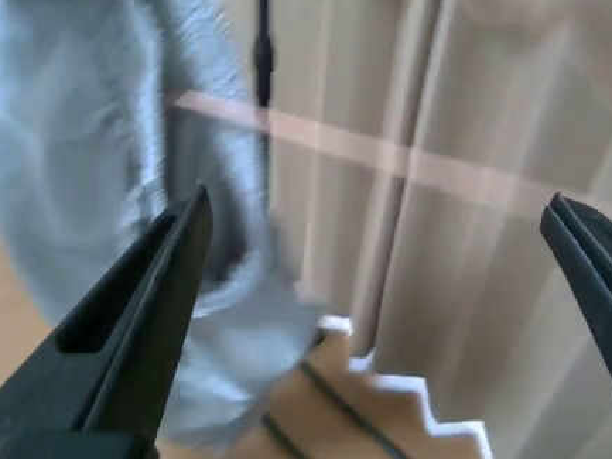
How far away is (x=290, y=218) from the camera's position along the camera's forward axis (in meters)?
1.05

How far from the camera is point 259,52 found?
0.84 meters

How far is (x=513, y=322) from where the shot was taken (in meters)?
0.67

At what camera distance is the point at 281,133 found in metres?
0.92

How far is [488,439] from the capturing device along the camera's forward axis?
83.2 centimetres
